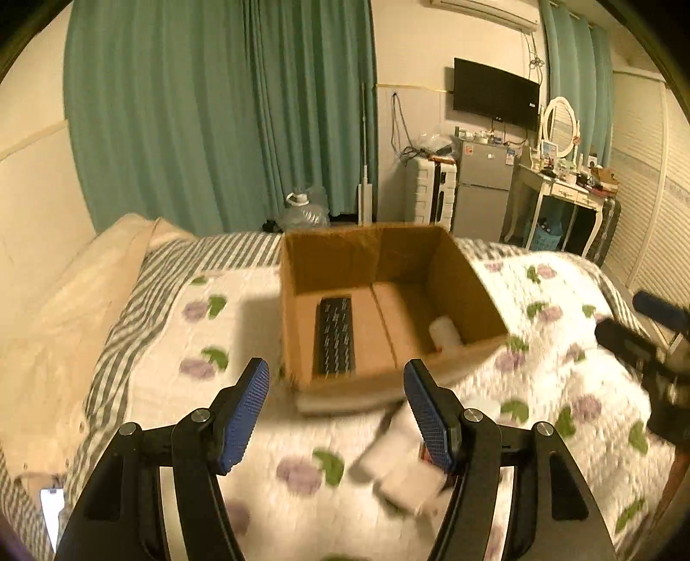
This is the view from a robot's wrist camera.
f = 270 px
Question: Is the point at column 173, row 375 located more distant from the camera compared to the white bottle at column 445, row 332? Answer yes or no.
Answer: No.

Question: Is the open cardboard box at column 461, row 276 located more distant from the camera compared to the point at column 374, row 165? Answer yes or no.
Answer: No.

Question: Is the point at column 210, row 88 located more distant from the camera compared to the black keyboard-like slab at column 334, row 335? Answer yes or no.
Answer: Yes.

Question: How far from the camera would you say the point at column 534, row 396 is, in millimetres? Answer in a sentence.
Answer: The point at column 534, row 396 sits 238 millimetres from the camera.

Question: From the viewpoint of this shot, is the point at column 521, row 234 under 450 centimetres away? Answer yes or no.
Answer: Yes.

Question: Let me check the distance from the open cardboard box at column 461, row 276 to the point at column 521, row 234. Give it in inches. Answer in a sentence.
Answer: The distance of the open cardboard box at column 461, row 276 from the point at column 521, row 234 is about 84.7 inches.

